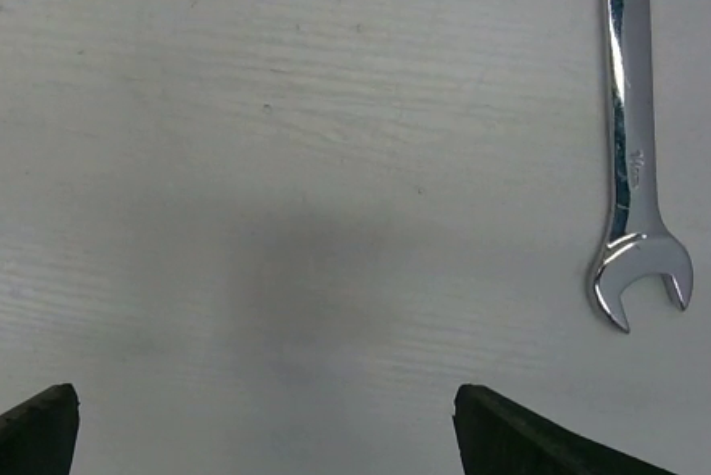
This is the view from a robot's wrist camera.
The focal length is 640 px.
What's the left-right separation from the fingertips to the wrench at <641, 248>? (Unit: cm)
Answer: For the wrench at <641, 248>: 13.1 cm to the right.
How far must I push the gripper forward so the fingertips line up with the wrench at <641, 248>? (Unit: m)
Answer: Estimated 0.077 m.
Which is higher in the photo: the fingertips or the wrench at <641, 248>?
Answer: In the photo, the wrench at <641, 248> appears higher than the fingertips.
